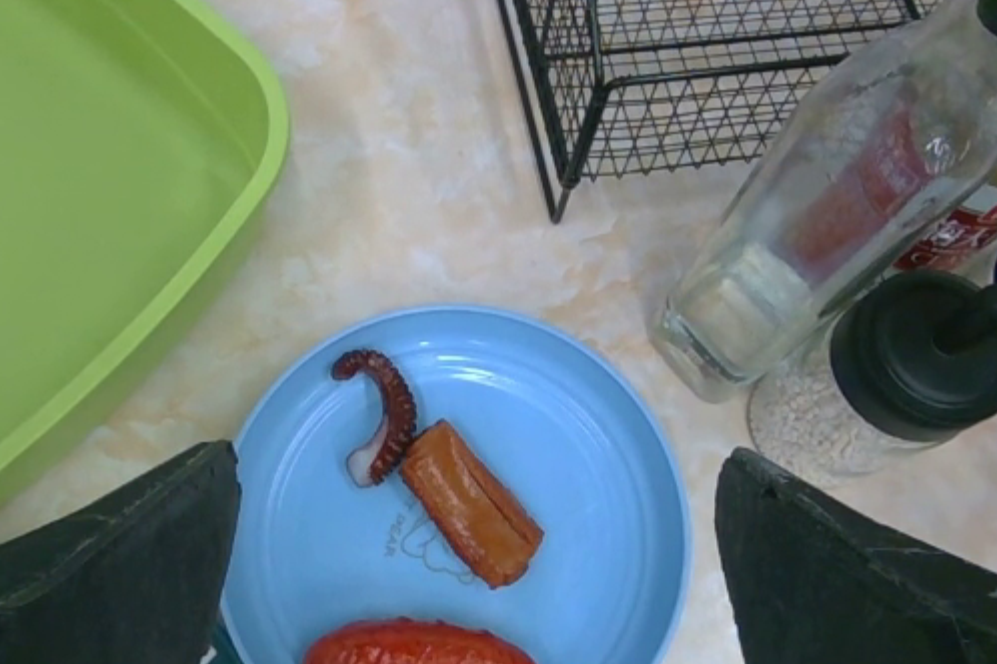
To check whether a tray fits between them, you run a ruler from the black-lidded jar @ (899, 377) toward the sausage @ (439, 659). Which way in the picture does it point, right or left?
left

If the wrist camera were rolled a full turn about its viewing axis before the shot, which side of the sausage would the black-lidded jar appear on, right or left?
right

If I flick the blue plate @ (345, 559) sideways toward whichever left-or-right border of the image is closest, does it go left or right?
left

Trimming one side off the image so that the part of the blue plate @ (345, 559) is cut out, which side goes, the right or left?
left

